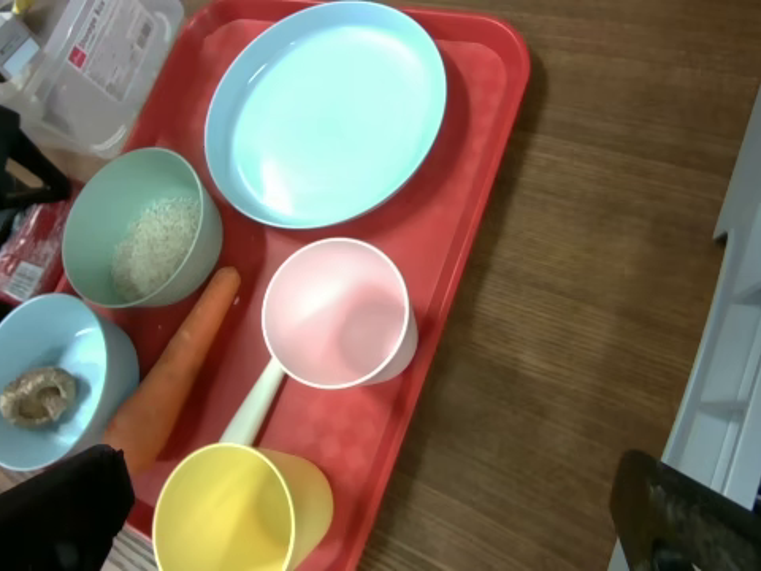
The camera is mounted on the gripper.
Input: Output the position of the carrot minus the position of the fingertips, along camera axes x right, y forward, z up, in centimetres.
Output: -14.3, 23.1, -5.6
